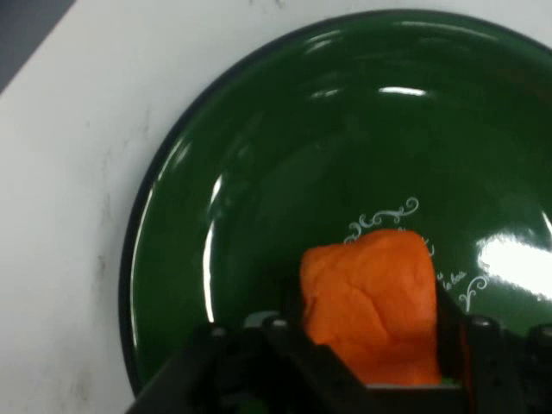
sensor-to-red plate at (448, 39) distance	red plate not found
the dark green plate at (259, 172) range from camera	22 centimetres
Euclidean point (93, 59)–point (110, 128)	3 centimetres
